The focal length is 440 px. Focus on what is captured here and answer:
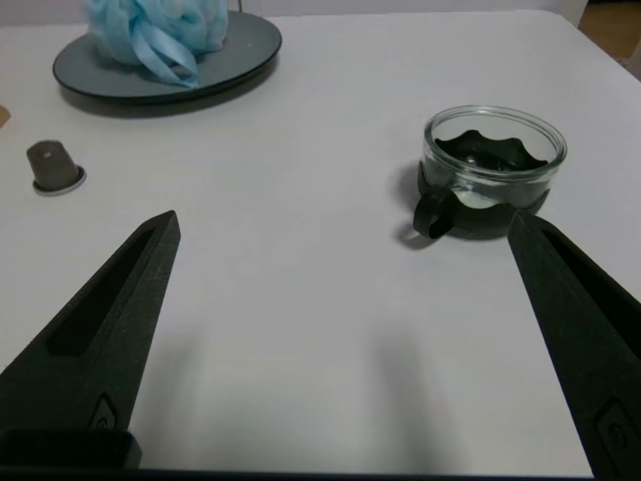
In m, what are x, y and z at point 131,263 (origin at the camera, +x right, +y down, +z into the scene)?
(-0.045, 0.005, 0.102)

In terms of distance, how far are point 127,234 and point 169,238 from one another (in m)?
0.167

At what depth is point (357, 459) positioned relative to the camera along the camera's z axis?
166 mm

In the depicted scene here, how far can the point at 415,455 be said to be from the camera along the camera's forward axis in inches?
6.58

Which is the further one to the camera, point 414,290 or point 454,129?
point 454,129

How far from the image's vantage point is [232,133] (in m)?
0.365

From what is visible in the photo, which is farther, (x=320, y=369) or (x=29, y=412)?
(x=320, y=369)

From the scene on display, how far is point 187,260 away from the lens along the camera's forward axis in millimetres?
249

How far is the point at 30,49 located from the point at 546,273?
64.4cm

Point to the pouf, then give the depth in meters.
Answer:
(159, 26), 0.390 meters

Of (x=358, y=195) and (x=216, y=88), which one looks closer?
(x=358, y=195)

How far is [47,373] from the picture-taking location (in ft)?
0.235

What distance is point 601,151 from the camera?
0.338 m

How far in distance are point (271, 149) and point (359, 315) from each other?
0.177m

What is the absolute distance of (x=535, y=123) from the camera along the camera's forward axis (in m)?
0.270

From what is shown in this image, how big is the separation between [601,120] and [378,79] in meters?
0.200

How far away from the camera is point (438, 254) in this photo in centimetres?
25.3

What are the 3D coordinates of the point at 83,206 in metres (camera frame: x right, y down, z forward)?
(-0.161, -0.023, 0.289)

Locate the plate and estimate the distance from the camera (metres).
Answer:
(248,46), 0.480 metres
